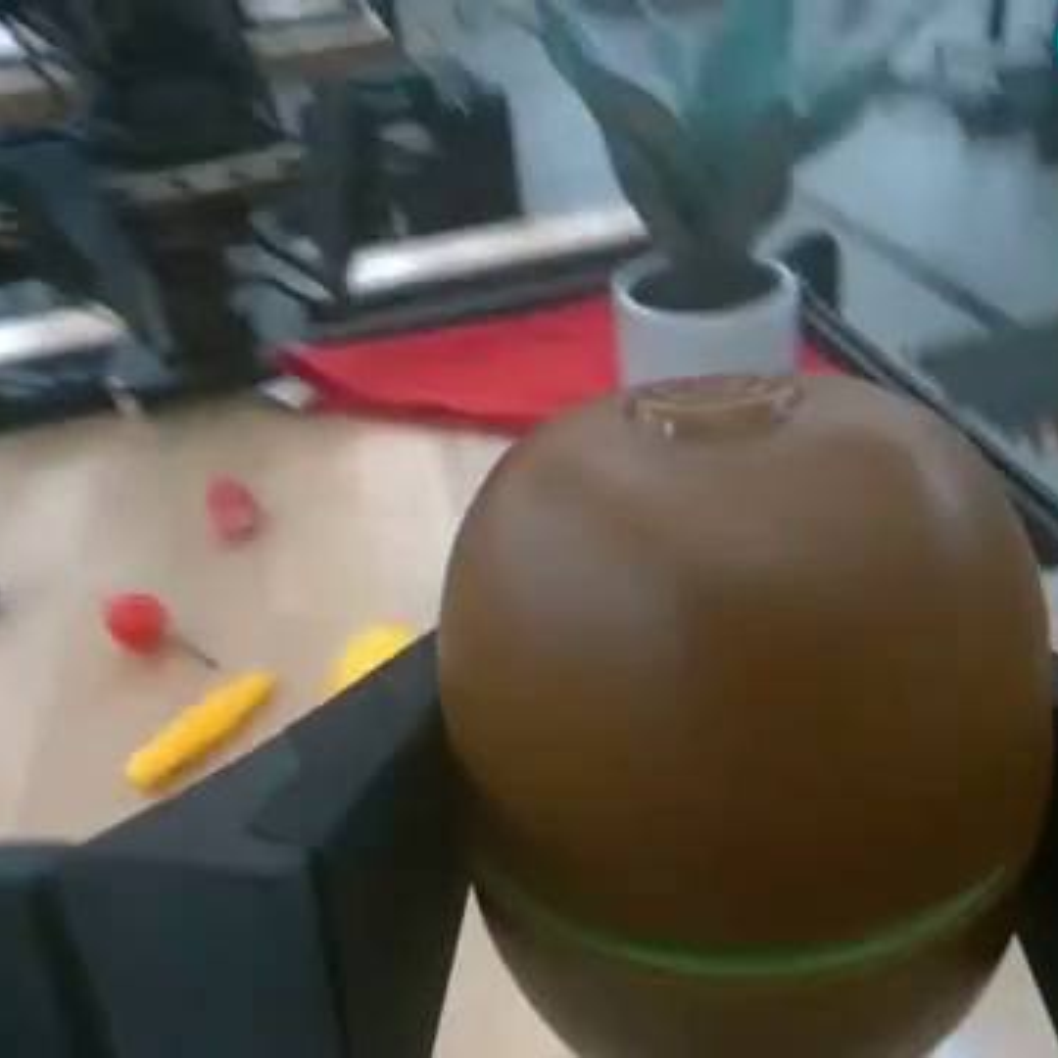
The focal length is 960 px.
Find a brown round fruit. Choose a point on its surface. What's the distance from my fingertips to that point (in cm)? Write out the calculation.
Where the fingertips would meet: pixel (719, 689), depth ≈ 10.9 cm
Brown round fruit: pixel (750, 692), depth ≈ 6.7 cm
Ahead = object depth - fingertip depth = 6.7 - 10.9 = -4.2 cm
Right of the fingertips ≈ -0.2 cm
Down from the fingertips ≈ -0.7 cm
Total distance = √(ahead² + right² + down²) = √((-4.2)² + (-0.2)² + (-0.7)²) = 4.3 cm
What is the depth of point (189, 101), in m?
0.354
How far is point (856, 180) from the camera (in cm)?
322.2
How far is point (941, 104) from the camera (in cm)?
366.2
